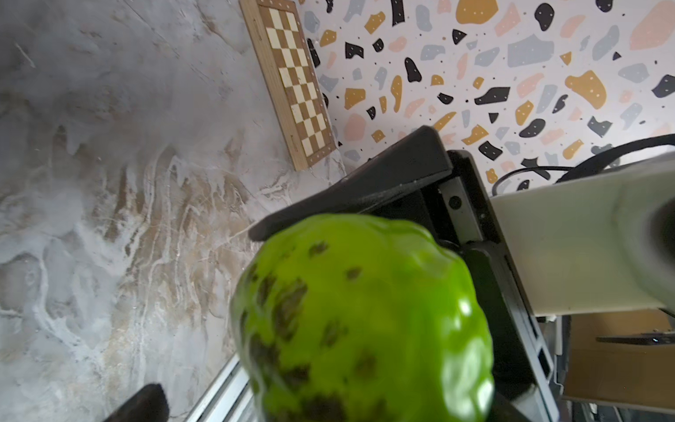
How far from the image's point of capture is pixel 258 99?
43.5 centimetres

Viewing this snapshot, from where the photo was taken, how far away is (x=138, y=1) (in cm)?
28.7

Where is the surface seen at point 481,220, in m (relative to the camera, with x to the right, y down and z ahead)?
(0.064, 0.004, 0.138)

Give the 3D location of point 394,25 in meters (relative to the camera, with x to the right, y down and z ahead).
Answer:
(0.107, -0.330, 0.599)

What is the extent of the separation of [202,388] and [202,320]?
6.3 centimetres

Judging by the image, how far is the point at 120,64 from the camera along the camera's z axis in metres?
0.26

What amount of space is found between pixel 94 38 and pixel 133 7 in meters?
0.06

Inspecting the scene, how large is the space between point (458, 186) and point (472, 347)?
87 millimetres

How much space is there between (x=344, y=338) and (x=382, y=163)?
0.223 feet

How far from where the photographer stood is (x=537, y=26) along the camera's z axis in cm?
54.6

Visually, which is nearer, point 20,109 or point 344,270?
point 344,270

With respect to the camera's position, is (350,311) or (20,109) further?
(20,109)

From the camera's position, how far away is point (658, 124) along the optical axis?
1.803ft

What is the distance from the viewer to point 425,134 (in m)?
0.12

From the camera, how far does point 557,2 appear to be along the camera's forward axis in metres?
0.53

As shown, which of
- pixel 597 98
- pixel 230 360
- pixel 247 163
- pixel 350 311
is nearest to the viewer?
pixel 350 311

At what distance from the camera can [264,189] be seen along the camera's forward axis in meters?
0.42
